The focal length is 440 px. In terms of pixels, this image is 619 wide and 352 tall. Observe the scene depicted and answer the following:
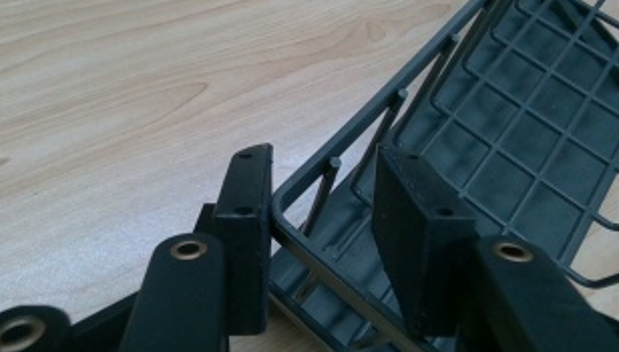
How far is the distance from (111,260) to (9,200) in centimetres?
5.4

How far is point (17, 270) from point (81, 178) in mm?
45

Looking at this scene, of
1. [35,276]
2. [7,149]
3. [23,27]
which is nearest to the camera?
[35,276]

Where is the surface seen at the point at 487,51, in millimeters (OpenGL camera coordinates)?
(96, 68, -240)

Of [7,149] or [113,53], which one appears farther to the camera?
[113,53]

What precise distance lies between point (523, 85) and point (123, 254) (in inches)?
8.55

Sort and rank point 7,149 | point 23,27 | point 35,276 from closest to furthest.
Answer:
point 35,276 → point 7,149 → point 23,27

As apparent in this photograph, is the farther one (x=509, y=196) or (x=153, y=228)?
(x=509, y=196)

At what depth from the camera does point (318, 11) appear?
25.9 cm

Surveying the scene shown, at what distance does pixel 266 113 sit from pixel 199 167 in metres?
0.045

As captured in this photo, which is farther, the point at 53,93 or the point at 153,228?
the point at 53,93

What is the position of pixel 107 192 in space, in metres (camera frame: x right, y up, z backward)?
(-0.091, -0.007, -0.190)

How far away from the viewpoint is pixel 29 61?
21.3 cm

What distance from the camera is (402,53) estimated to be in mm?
254

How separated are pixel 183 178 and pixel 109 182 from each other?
33mm

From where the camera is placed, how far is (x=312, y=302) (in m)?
0.149

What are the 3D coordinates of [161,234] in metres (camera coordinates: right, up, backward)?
(-0.064, -0.025, -0.186)

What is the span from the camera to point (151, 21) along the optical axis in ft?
0.776

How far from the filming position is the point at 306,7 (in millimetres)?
259

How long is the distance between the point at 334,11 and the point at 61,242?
193 mm

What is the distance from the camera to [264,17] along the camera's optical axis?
0.250m

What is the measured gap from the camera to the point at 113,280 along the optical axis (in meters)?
0.175

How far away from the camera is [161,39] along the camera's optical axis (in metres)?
0.232
